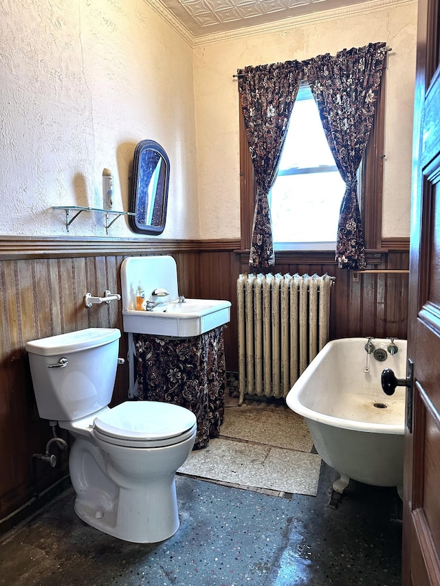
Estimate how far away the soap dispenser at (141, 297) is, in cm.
248.2
